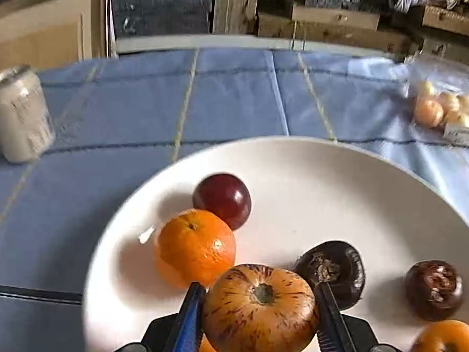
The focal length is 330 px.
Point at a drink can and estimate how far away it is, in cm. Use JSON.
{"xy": [18, 111], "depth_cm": 23.7}
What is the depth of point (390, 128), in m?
0.35
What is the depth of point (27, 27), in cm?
84.3
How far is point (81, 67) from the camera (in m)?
0.43
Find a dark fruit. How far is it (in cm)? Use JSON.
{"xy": [222, 192], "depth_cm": 20.6}
